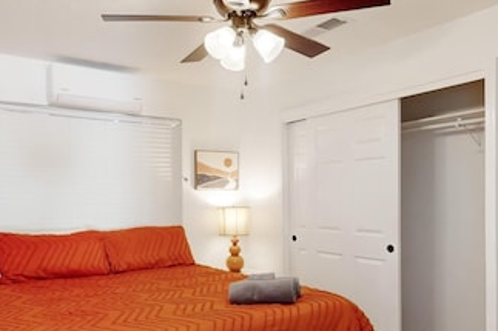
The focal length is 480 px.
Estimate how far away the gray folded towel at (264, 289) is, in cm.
246.9
